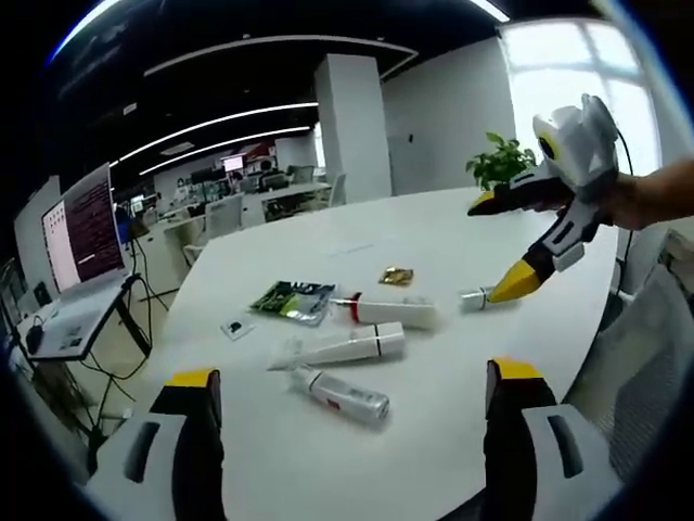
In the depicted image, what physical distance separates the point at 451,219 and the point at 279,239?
64.5 cm

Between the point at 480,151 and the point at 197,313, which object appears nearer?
the point at 197,313

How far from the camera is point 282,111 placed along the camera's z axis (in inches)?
192.03

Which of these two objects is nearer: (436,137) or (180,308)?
(180,308)

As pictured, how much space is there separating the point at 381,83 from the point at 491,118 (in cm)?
255.3

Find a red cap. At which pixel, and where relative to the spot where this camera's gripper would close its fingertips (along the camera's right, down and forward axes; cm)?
[355,308], offset (0.8, 2.3, 21.9)

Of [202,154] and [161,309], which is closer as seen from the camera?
[161,309]

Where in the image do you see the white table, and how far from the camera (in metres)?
[325,233], 0.800 metres

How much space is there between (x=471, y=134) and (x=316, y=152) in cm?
439.3

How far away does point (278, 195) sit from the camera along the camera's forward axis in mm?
2389

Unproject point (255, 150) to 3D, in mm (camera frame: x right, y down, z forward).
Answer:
(-2591, -2947, 5298)

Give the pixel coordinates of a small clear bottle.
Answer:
[473,296]

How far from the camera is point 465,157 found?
97.92 inches

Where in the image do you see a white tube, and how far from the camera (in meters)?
[342, 347], 0.280 meters

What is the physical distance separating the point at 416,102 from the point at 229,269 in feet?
11.938

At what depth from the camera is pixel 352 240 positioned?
70.4 centimetres

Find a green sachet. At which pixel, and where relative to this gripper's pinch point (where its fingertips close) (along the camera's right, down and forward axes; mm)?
(287, 301), offset (-119, 27, 297)

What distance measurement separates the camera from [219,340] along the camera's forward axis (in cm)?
33.5

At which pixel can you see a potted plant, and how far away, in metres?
(501, 165), 0.789 metres

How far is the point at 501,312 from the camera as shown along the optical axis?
0.318 m

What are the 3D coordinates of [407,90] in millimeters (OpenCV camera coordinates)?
(910, -2785, 2956)

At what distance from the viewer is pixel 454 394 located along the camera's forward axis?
0.211m

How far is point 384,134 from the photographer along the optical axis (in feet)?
9.564
